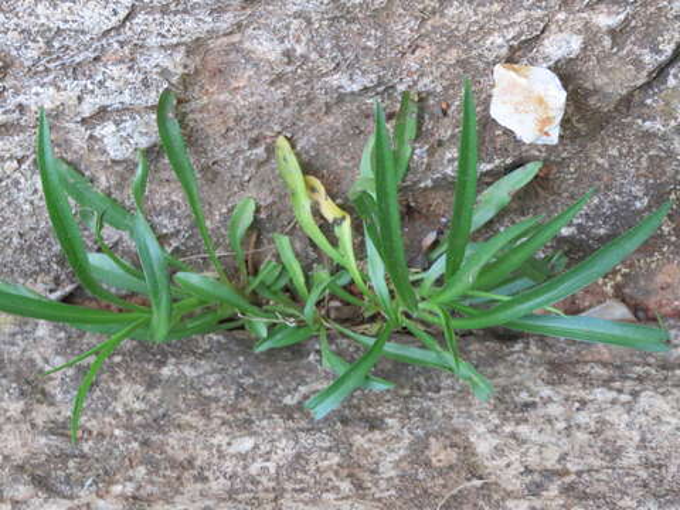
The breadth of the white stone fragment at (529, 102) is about 25 mm.
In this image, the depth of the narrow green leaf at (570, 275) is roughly 355 mm.
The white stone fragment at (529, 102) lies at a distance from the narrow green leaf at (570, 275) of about 60 mm.
